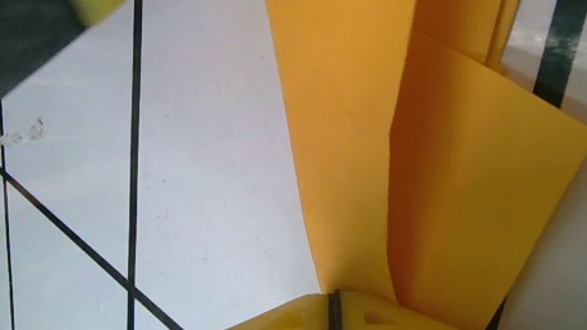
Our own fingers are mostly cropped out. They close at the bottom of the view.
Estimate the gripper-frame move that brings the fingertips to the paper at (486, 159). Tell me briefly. Estimate: 0.8 inches right, 1.5 inches up and 0.2 inches back.
